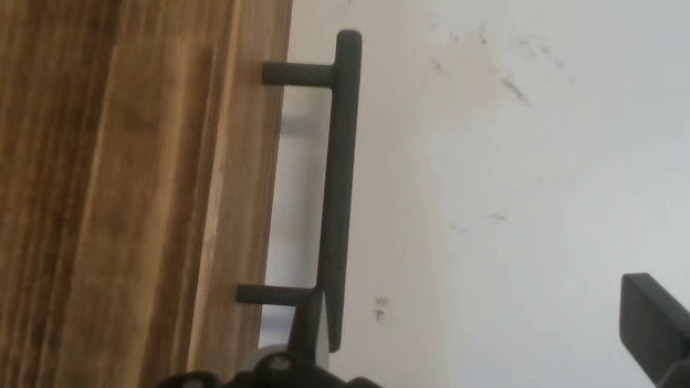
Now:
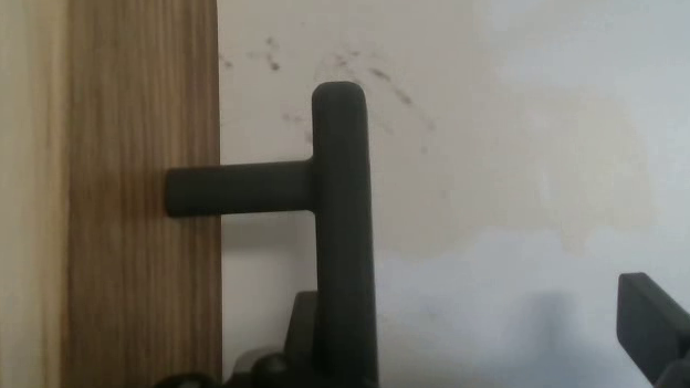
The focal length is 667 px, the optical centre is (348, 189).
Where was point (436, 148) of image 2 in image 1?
[579, 92]
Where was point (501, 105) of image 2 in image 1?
[618, 72]
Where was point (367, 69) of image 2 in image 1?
[538, 46]
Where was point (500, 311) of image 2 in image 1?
[612, 183]
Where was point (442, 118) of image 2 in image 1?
[584, 76]
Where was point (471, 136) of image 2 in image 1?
[600, 87]
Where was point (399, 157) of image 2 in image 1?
[557, 95]
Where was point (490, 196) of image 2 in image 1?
[609, 120]
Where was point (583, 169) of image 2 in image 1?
[664, 110]
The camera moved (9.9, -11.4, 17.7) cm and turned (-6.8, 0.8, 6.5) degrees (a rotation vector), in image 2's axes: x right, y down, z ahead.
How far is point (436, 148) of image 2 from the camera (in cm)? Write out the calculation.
Same point in image 1: (579, 92)
Lens distortion: small
Without the rotation = (579, 92) rotated by (6.8, -0.8, -6.5) degrees = (557, -16)
Shift in y = -16 − 148 = -164 px
Pixels from centre = -16 − 189 = -205 px
Depth = (focal length × move down − pixels from centre × move ahead) / shift = (667 × (-11.4) − (-205) × 17.7) / (-164) = (-7603.8 − (-3628.5)) / (-164) = -3975.3 / (-164) = 24.2 cm
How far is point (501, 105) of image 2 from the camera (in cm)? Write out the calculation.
Same point in image 1: (618, 72)
Lens distortion: small
Without the rotation = (618, 72) rotated by (6.8, -0.8, -6.5) degrees = (596, -41)
Shift in y = -41 − 105 = -146 px
Pixels from centre = -41 − 189 = -230 px
Depth = (focal length × move down − pixels from centre × move ahead) / shift = (667 × (-11.4) − (-230) × 17.7) / (-146) = (-7603.8 − (-4071)) / (-146) = -3532.8 / (-146) = 24.2 cm
